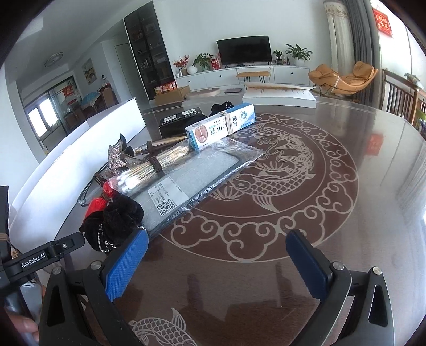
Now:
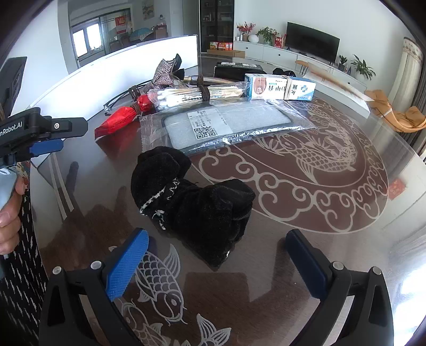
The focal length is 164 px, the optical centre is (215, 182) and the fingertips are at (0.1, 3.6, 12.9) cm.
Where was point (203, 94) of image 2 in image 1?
[155, 166]
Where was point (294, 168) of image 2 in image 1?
[253, 206]
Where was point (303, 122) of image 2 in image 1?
[251, 153]
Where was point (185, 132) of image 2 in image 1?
[150, 212]
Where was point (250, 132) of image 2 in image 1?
[203, 191]
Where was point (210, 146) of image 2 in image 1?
[174, 218]
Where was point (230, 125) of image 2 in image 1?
[185, 190]
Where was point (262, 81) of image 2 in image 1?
[202, 128]
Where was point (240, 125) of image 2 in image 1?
[193, 187]
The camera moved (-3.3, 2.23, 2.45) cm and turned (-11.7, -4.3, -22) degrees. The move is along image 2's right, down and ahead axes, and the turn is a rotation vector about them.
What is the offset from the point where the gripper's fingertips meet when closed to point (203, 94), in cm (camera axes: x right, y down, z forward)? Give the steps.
In image 1: (155, 166)
Lens distortion: too large to triangulate
Depth: about 20.3 cm
Right of the camera: about -1.7 cm
Down from the camera: about -12.3 cm
Offset = (right, down, depth) - fingertips = (-1.7, -12.3, 20.3) - (0.1, 3.6, 12.9) = (-1.8, -15.9, 7.4) cm
Between the fingers? no
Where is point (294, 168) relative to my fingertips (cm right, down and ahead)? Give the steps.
In image 1: (253, 206)
Lens distortion: too large to triangulate
Depth: about 15.5 cm
Right of the camera: about 8.2 cm
Down from the camera: about -1.5 cm
Offset = (right, down, depth) - fingertips = (8.2, -1.5, 15.5) - (0.1, 3.6, 12.9) = (8.1, -5.1, 2.6) cm
Between the fingers? no
